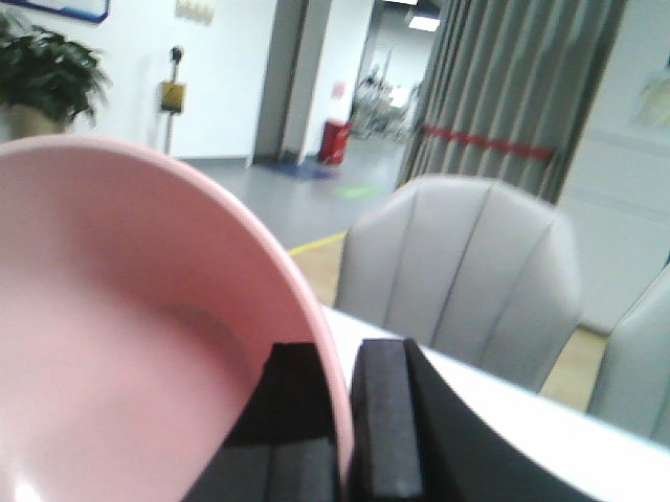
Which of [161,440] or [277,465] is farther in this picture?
[161,440]

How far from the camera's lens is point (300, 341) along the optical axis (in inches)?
4.89

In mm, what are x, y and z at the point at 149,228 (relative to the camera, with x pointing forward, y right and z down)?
(134, -48, -3)

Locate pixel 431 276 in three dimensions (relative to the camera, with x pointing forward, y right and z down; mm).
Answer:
(1119, 215, 83)

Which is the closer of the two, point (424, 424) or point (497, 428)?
point (424, 424)

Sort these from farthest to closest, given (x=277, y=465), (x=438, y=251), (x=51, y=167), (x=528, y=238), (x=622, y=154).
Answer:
(x=622, y=154)
(x=438, y=251)
(x=528, y=238)
(x=51, y=167)
(x=277, y=465)

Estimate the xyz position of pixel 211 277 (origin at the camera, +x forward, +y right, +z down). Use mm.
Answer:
(139, -33, 11)

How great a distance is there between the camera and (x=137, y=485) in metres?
0.15

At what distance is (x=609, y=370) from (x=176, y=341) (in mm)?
888

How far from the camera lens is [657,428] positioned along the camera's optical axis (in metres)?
0.91

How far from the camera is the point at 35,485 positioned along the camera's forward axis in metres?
0.15

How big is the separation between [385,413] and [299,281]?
2.9 centimetres

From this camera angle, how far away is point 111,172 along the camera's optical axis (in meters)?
0.12

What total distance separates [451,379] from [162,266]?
0.53 meters

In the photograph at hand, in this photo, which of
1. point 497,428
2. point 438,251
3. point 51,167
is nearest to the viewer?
point 51,167

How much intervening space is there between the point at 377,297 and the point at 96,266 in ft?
3.28

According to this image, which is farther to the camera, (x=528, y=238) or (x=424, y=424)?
(x=528, y=238)

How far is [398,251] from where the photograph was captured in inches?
43.88

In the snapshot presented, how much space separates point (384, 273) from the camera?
3.648 feet

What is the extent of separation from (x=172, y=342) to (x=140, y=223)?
4.4 cm

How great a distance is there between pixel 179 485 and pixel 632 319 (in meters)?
0.90

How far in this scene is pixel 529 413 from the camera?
0.58m

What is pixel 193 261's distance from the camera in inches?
5.45
